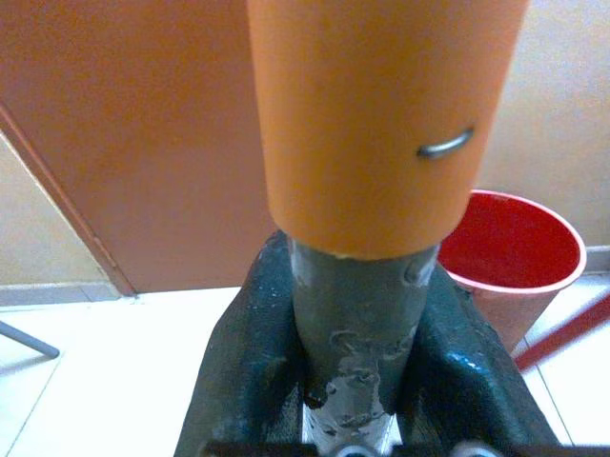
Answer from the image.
Can you tell how far pixel (95,373) is from the camera? No need to be exact.
Approximately 876 mm
how much farther is pixel (38,397) compared to pixel (407,430)
No need to be exact.
Approximately 772 mm
Between pixel (468,77) and pixel (38,234), which is at greater depth?
Pixel (38,234)
How much distance separates the camera from pixel (561,378)? No need to be exact.
Approximately 774 mm
So how far away from us is pixel (547,92) in this picture? No need to be exact.
Approximately 677 mm
